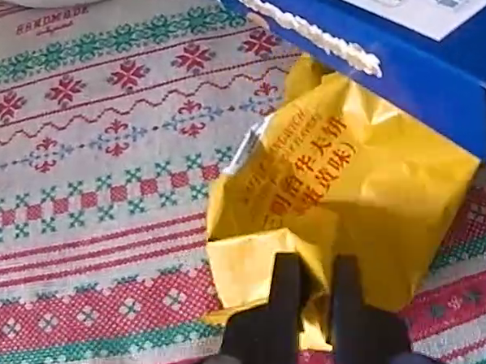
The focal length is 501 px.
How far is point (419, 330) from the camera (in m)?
0.14
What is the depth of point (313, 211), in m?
0.14
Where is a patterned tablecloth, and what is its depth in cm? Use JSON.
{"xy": [12, 138], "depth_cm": 17.6}
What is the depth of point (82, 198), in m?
0.16
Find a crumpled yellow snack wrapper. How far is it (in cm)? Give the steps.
Pixel: (345, 193)
Edge pixels: (226, 168), (419, 285)
Apparent size = sqrt((419 - 226)^2 + (285 - 168)^2) = 226 px
Actual size: about 6.1 cm
Distance = focal length * actual size / apparent size = 501 * 6.1 / 226 = 13.5 cm
